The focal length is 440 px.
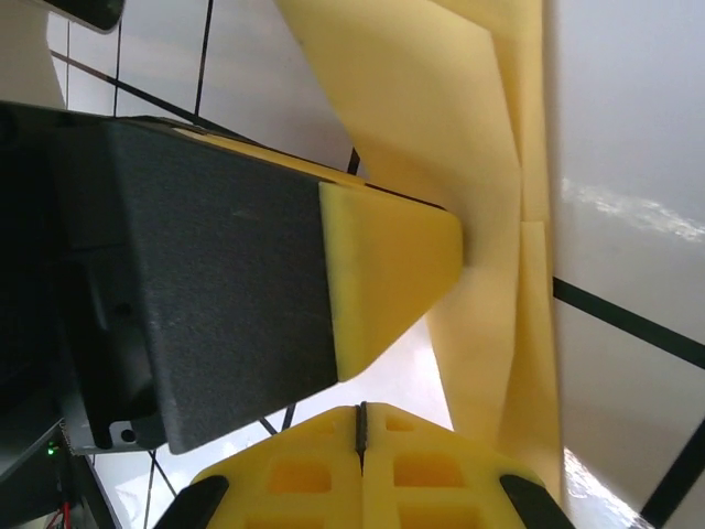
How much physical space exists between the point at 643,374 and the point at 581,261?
24 mm

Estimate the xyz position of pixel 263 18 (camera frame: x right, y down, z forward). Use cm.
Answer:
(-3.1, -8.9, 15.3)

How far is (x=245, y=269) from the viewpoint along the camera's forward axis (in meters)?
0.067

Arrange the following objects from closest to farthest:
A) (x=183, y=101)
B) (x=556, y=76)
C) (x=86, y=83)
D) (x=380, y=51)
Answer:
1. (x=556, y=76)
2. (x=380, y=51)
3. (x=183, y=101)
4. (x=86, y=83)

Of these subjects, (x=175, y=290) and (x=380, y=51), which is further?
(x=380, y=51)

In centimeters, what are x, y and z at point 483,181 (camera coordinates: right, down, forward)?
(3.0, -2.0, 10.1)

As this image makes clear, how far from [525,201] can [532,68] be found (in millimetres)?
28

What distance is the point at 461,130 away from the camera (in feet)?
0.338

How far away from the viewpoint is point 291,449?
71 mm

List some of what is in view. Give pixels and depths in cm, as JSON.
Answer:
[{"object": "folded paper", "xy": [485, 165], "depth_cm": 10.0}]

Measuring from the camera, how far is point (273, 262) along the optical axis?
0.220 ft

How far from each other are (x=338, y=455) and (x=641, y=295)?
6.3 centimetres

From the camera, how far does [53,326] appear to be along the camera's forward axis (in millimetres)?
79

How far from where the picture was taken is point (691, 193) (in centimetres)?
7.5

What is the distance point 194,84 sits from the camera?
0.190 metres

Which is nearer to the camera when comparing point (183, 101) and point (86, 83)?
point (183, 101)

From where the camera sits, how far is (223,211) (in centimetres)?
6.4

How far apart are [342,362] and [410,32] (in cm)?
8.4
